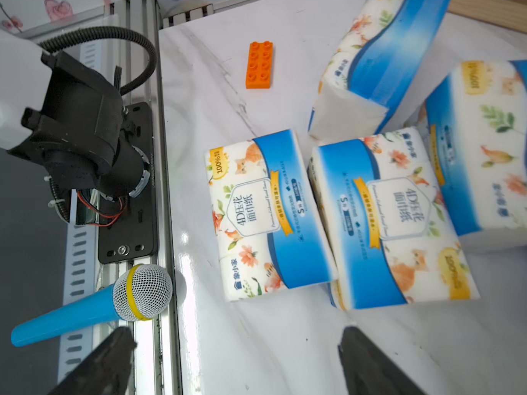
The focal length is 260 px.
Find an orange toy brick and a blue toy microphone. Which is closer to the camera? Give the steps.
Orange toy brick: at (259, 65), depth ≈ 34.1 cm
Blue toy microphone: at (98, 307), depth ≈ 25.3 cm
Depths: 25.3 < 34.1
Answer: blue toy microphone
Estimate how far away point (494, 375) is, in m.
0.216
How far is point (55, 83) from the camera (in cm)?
18.8
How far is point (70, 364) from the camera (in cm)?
27.4
